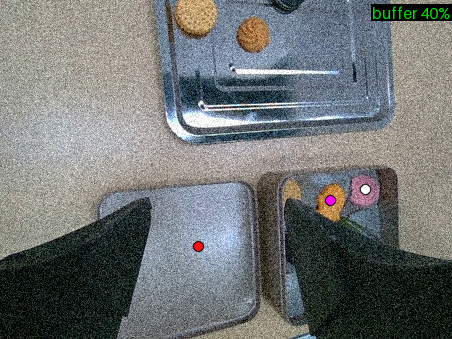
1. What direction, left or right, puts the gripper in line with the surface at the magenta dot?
right
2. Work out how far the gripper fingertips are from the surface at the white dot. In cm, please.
roughly 31.2 centimeters
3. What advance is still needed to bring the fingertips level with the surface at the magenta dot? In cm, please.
roughly 11.3 centimeters
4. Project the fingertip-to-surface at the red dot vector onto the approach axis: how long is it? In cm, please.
roughly 6.1 centimeters
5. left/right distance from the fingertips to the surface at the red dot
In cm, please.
left: 2.9 centimeters
